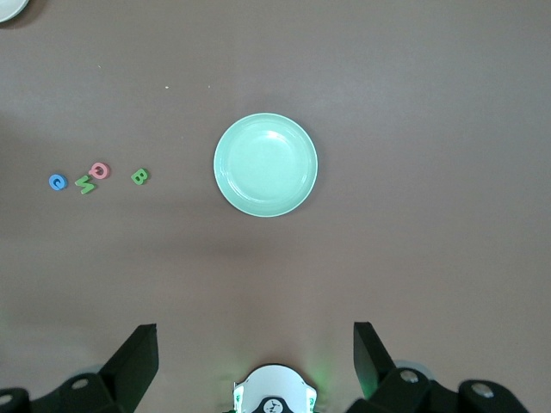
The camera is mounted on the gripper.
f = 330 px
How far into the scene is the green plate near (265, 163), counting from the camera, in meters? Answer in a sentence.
From where the picture was taken, the green plate near (265, 163) is about 0.657 meters away.
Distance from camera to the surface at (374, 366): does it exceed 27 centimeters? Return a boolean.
False
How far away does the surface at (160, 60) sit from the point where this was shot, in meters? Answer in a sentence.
Looking through the camera, the surface at (160, 60) is about 0.628 meters away.
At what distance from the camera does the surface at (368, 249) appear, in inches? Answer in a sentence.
The z-distance from the camera to the surface at (368, 249) is 27.1 inches.
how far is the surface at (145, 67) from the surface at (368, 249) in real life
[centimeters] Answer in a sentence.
As the crow flies, the surface at (368, 249) to the surface at (145, 67) is 56.6 centimeters.
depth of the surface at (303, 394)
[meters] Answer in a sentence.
Seen from the camera, the surface at (303, 394) lies at a depth of 0.720 meters.
